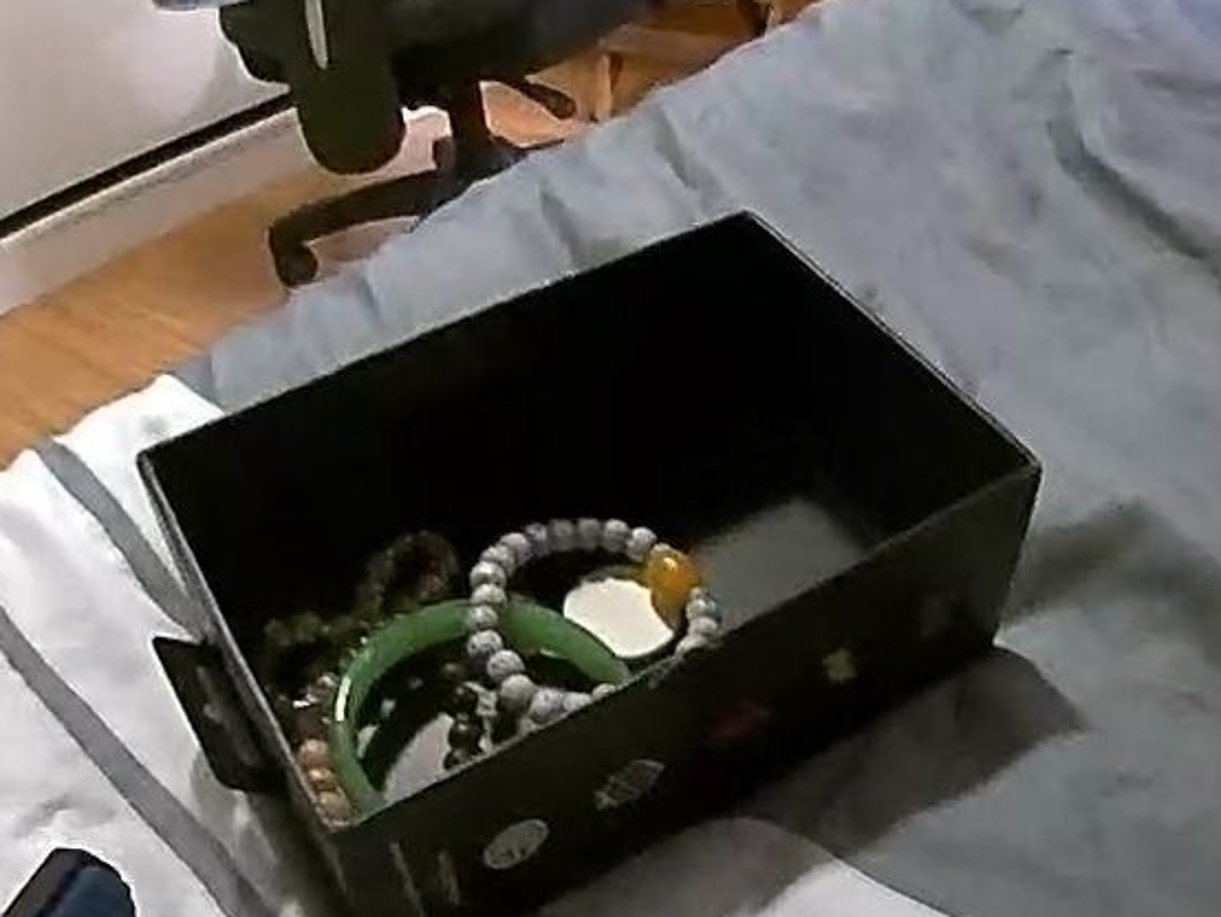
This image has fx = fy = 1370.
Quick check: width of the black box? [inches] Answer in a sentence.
My estimate is 5 inches.

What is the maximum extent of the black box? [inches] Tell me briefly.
About 7 inches, I think.

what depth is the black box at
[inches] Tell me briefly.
Roughly 15 inches from the viewpoint.

